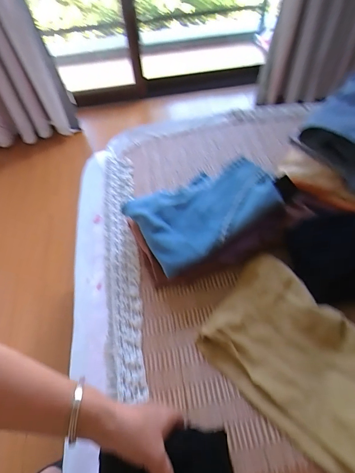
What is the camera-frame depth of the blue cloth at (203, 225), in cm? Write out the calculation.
Opposite edges: (146, 244), (271, 175)
Real span parallel to the image plane ≈ 25.3 cm
Apparent span = √((271 − 146)² + (244 − 175)²) = 143 px
Focal length ≈ 290 px
Distance from the camera = focal length × real span ÷ apparent span = 290 × 25.3 ÷ 143 = 51.3 cm
